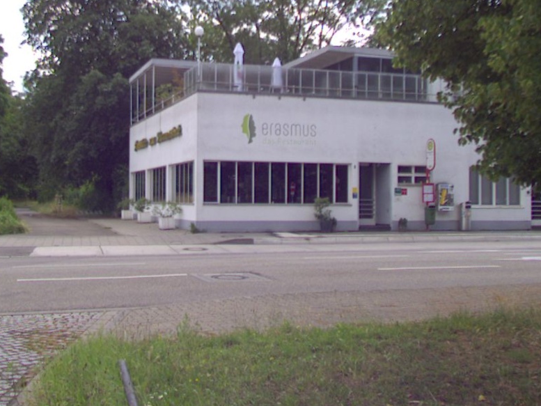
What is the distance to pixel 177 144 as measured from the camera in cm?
2691

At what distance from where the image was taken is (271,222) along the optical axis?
1008 inches

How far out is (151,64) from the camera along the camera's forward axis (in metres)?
38.2

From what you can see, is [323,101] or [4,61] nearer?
[323,101]

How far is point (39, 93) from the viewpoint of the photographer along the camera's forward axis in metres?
43.7

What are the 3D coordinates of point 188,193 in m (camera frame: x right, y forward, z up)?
(-3.11, 25.90, 0.37)

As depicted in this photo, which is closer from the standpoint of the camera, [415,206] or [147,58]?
[415,206]

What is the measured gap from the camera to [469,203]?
28.9 metres

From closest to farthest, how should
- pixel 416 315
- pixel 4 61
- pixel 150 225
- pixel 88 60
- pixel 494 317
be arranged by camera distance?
1. pixel 494 317
2. pixel 416 315
3. pixel 150 225
4. pixel 88 60
5. pixel 4 61

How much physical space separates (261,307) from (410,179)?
1968cm

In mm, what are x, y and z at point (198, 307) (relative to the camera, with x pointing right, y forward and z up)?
(-1078, 10208, -1494)

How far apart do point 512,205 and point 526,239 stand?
175 centimetres

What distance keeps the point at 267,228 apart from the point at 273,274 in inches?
434

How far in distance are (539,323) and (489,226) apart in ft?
72.9

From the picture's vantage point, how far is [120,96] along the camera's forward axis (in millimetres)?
36813

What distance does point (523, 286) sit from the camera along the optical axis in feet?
43.4

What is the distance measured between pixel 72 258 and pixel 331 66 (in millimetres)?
15982

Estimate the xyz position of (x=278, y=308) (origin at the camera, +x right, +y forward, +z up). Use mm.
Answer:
(86, 9497, -1379)

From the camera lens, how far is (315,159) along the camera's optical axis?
26250mm

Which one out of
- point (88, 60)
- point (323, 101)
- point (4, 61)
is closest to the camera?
point (323, 101)

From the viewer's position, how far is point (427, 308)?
9.71m

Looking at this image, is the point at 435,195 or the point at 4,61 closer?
the point at 435,195

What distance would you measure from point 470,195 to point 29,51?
2884cm
